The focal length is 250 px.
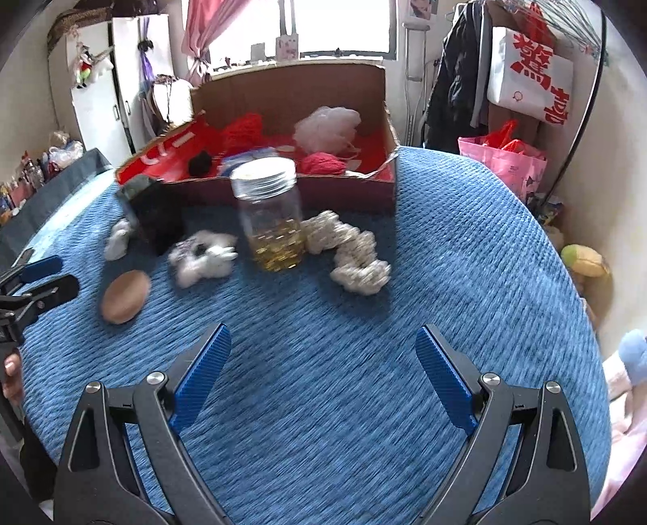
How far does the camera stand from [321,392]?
0.403ft

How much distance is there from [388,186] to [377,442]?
18.9 cm

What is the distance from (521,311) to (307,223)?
0.612 ft

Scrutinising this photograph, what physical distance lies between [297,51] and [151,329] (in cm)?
198.9

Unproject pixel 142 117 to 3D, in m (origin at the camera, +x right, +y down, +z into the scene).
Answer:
(-1.331, -1.051, 1.284)

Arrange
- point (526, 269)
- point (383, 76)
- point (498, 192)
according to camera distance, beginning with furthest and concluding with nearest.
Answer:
point (383, 76), point (498, 192), point (526, 269)

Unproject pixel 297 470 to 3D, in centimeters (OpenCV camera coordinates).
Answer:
(-1.2, 10.6, 9.0)

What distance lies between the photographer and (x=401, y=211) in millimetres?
240

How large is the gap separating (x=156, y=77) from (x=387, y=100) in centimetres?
173.8

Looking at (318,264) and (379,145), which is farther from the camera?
(379,145)

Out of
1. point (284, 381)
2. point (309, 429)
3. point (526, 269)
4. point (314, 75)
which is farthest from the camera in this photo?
point (314, 75)

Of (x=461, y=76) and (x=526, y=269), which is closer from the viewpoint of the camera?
(x=526, y=269)

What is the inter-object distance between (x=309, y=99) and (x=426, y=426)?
0.47 metres

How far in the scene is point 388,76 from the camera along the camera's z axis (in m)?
1.35

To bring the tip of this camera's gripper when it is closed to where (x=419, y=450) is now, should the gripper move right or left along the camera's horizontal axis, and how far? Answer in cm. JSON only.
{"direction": "right", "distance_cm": 5.0}

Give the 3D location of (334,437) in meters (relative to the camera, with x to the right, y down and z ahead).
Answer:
(0.007, 0.092, 0.104)

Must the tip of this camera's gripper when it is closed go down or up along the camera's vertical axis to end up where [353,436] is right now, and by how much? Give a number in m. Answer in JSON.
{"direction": "down", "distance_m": 0.055}

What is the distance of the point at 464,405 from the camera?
0.198 ft

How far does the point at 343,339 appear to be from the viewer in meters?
0.15

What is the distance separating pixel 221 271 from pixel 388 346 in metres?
0.13

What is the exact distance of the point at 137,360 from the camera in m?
0.13

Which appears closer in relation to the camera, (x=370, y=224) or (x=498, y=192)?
(x=370, y=224)

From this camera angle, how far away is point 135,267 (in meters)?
0.20

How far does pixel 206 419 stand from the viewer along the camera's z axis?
108mm

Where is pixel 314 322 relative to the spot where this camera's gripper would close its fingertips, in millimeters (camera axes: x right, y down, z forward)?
(-5, 5, 28)

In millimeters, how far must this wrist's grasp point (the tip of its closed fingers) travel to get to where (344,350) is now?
25

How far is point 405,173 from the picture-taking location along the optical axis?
30.4 centimetres
